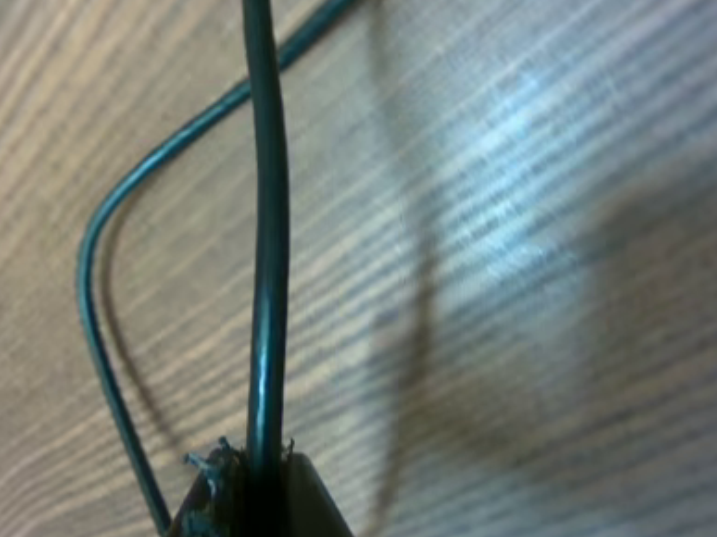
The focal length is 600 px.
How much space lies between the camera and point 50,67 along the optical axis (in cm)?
18.3

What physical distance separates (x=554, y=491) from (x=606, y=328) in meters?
0.037

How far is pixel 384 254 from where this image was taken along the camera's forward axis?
0.479 ft

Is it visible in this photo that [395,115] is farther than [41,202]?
No

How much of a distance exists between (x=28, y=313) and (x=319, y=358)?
111 millimetres

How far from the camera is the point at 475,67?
0.136m

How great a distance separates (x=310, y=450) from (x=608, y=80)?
110 millimetres

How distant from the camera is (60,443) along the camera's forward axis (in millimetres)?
192

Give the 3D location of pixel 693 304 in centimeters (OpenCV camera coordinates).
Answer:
(6.3, 0.7, 12.4)

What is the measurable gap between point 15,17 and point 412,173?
149 mm

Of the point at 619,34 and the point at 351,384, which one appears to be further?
the point at 351,384

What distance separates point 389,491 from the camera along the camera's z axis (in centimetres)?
15.0

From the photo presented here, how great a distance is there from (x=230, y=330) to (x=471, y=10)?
99mm

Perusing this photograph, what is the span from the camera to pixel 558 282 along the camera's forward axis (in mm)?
133

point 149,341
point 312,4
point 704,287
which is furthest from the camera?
point 149,341

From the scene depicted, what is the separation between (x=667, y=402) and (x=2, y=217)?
20.2cm

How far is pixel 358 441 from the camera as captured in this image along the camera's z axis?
0.152m

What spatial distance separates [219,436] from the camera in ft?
0.549

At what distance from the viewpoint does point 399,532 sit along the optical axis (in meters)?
0.150

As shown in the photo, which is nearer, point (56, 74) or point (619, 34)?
point (619, 34)

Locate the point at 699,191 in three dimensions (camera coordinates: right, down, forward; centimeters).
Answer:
(6.4, -1.5, 12.3)

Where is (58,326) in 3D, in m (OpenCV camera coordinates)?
(-0.100, 0.020, 0.189)

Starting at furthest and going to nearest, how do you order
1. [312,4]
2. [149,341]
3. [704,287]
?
[149,341] → [312,4] → [704,287]
